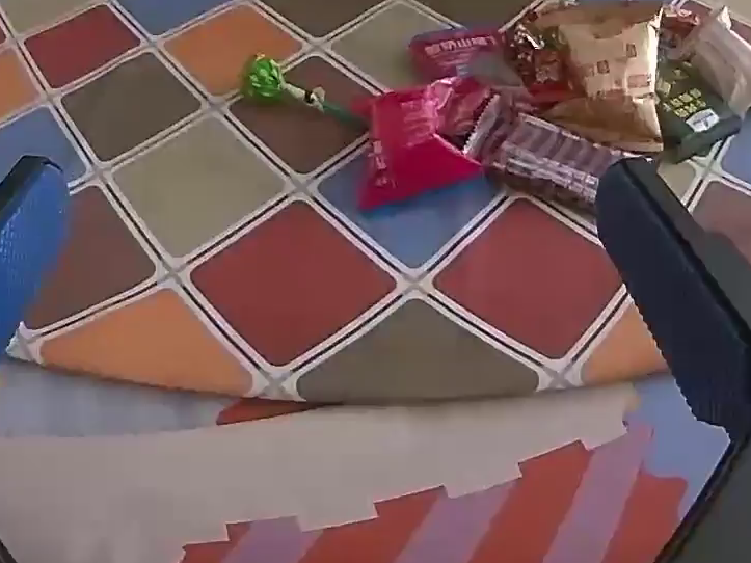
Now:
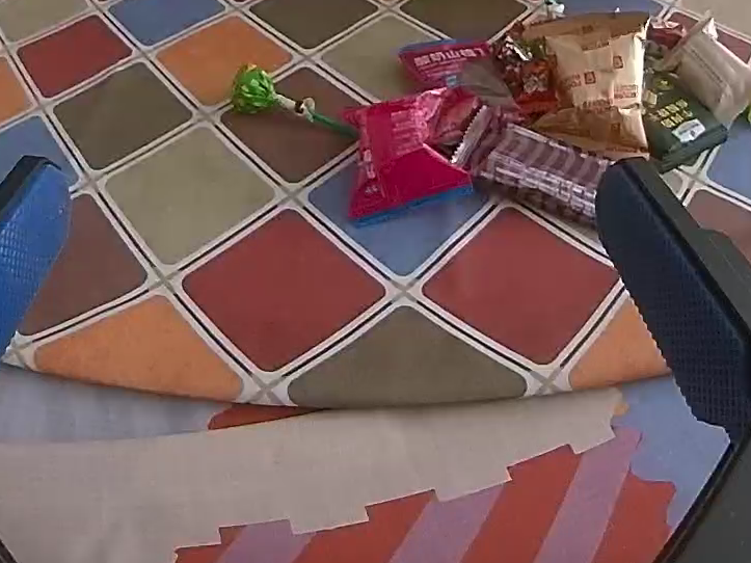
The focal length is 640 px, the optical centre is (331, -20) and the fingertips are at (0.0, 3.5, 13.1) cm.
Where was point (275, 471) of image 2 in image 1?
[283, 466]
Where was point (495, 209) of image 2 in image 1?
[508, 200]
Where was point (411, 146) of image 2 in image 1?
[422, 137]
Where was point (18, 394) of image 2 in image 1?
[23, 388]
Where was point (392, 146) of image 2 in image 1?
[403, 136]
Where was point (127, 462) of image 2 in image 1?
[134, 458]
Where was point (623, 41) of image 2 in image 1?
[637, 29]
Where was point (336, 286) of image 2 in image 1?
[345, 278]
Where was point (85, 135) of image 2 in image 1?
[93, 127]
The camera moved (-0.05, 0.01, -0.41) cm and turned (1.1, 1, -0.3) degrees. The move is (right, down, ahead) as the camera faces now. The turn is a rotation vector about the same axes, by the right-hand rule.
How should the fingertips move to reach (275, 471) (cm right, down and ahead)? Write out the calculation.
In image 1: (283, 466)
Lens distortion: too large to triangulate
Estimated depth ≈ 17.8 cm
Right of the camera ≈ -2.0 cm
Down from the camera ≈ 17.5 cm
Offset = (right, down, depth) - fingertips = (-2.0, 17.5, 17.8) - (0.0, 3.5, 13.1) = (-2.0, 14.0, 4.7) cm
Between the fingers? no
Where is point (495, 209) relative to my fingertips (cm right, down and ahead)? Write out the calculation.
In image 1: (508, 200)
Lens distortion: too large to triangulate
Estimated depth ≈ 28.3 cm
Right of the camera ≈ 7.8 cm
Down from the camera ≈ 10.9 cm
Offset = (right, down, depth) - fingertips = (7.8, 10.9, 28.3) - (0.0, 3.5, 13.1) = (7.8, 7.4, 15.2) cm
Between the fingers? no
